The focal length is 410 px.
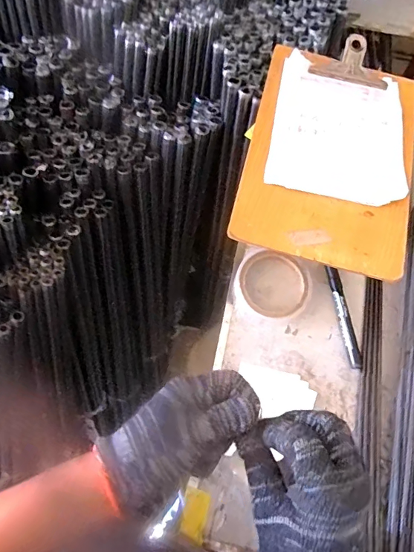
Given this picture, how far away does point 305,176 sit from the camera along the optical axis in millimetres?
473

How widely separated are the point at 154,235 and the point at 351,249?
437 millimetres

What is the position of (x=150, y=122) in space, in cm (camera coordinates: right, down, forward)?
(-9.5, -25.7, 69.3)

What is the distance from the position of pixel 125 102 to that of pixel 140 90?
3.3 cm

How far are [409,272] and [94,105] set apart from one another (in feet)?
1.821

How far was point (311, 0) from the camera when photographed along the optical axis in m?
0.670

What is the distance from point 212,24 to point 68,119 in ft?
0.899

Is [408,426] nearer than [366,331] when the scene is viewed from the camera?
Yes

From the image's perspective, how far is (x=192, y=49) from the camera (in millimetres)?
670

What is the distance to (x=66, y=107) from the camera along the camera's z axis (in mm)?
687

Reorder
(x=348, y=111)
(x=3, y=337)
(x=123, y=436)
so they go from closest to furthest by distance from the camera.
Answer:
1. (x=123, y=436)
2. (x=348, y=111)
3. (x=3, y=337)

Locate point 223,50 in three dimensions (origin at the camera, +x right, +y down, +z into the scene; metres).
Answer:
(0.026, -0.359, 0.656)

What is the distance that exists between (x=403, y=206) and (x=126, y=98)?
19.40 inches

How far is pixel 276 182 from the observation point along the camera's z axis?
467 millimetres

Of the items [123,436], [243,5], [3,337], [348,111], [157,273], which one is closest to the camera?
[123,436]

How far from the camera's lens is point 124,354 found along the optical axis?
35.03 inches

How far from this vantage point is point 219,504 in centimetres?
45.4

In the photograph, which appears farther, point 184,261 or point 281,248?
point 184,261

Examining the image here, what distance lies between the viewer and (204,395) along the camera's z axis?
0.321 metres

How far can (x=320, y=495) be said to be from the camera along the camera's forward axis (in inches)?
10.48

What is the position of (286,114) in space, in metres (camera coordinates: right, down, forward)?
(0.095, -0.192, 0.493)

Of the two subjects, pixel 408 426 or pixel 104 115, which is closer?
pixel 408 426
